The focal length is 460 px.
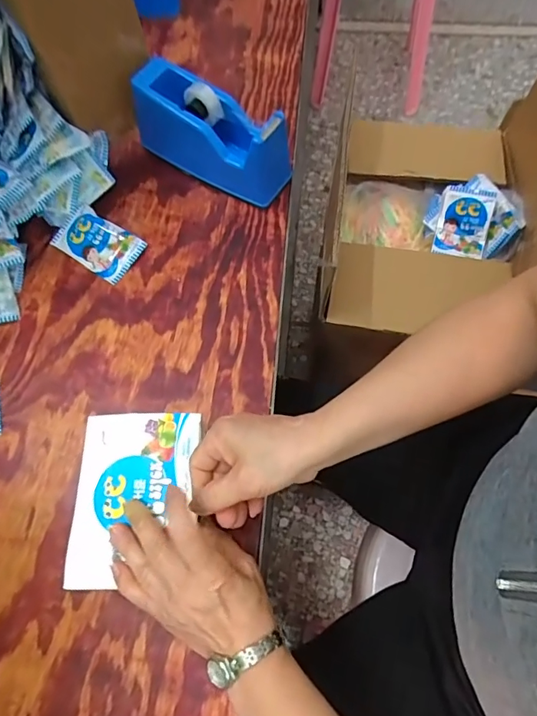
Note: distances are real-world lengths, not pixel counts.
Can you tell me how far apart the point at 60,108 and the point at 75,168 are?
9.0cm

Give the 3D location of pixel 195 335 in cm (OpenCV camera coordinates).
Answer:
(-8.4, -2.6, 53.3)

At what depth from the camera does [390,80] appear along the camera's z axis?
5.934 ft

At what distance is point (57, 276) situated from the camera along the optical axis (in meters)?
0.579

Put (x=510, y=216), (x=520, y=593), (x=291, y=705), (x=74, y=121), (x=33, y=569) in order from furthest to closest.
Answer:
(x=510, y=216) > (x=74, y=121) > (x=33, y=569) > (x=291, y=705) > (x=520, y=593)

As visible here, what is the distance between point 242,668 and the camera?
0.329 meters

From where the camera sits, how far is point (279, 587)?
0.987m

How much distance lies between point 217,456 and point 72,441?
8.09 inches

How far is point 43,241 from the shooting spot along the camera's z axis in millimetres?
605

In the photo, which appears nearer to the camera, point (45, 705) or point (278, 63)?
point (45, 705)

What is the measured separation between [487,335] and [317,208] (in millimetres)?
1201

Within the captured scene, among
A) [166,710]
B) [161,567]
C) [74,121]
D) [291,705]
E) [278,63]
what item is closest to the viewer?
[291,705]

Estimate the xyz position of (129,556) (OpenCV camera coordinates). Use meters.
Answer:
(-0.110, 0.157, 0.367)

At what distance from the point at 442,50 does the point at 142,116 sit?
184.6 cm

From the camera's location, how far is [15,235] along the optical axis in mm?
576

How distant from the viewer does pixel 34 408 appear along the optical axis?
1.658 ft

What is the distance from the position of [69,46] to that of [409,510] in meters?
0.682

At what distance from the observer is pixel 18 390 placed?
0.516 meters

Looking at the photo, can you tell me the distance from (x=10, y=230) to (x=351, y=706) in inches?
25.40

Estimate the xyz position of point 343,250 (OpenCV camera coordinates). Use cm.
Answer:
(11.2, -16.1, 69.2)

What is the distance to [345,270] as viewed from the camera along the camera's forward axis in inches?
28.66

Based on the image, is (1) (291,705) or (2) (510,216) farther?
(2) (510,216)
